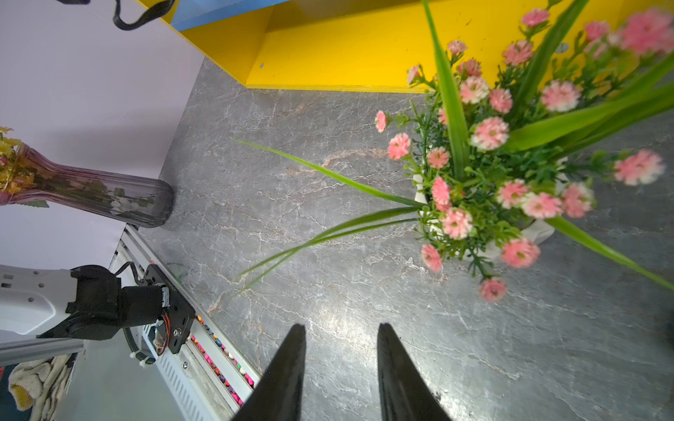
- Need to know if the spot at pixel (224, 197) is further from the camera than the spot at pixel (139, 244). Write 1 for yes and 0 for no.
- 0
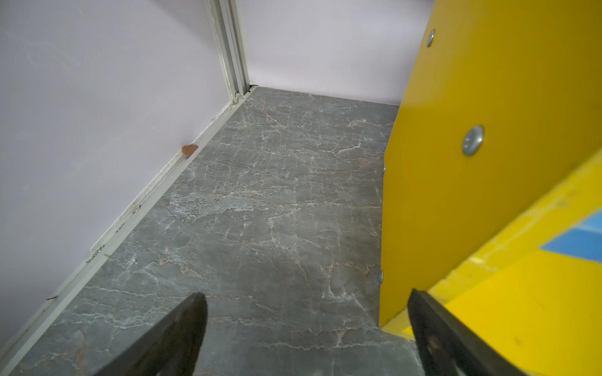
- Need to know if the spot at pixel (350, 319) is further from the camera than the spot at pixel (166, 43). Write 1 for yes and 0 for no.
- 0
